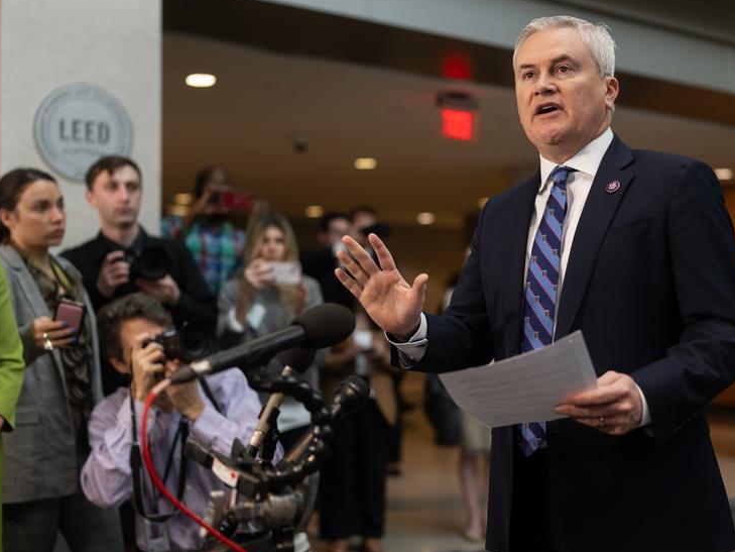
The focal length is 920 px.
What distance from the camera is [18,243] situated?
2.95 m

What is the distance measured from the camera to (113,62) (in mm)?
3784

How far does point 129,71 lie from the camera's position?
3.83 metres

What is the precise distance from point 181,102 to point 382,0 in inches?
112

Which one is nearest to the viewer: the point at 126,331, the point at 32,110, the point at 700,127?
the point at 126,331

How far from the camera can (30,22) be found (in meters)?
3.62

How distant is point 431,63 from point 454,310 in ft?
13.1

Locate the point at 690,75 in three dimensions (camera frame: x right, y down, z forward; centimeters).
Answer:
(213, -132, 607)

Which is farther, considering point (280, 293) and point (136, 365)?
point (280, 293)

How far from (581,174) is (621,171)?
8 centimetres

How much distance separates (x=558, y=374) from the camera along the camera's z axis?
4.25ft

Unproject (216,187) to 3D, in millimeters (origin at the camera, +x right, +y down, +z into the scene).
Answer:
(-723, -424, 4434)

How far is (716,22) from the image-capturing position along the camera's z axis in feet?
20.1

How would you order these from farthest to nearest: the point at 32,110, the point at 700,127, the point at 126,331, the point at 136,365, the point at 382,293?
1. the point at 700,127
2. the point at 32,110
3. the point at 126,331
4. the point at 136,365
5. the point at 382,293

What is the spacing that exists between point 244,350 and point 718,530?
2.78 feet

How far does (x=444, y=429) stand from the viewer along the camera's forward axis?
550 centimetres

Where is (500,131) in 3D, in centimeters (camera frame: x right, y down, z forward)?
(121, -131, 838)

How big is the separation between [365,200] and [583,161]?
11.9 meters

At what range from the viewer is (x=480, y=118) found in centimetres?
786

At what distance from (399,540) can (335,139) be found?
4819mm

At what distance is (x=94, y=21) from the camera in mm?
3754

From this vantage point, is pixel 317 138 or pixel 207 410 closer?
pixel 207 410

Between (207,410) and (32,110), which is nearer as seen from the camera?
(207,410)
